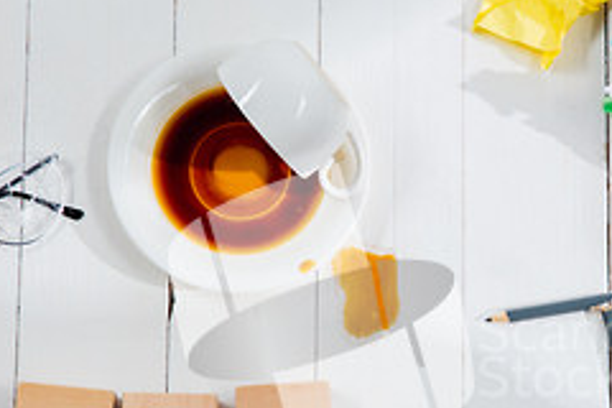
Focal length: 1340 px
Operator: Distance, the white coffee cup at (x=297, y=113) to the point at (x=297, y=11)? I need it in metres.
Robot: approx. 0.107 m
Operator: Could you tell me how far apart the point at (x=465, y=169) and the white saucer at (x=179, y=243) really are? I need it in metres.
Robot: approx. 0.174 m
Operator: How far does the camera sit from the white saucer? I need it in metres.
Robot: approx. 0.775 m
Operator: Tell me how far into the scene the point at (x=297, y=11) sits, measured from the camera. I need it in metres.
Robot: approx. 0.810 m
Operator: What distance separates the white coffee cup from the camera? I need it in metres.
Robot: approx. 0.732 m
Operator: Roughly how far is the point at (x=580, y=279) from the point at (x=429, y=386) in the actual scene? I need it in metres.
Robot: approx. 0.111 m
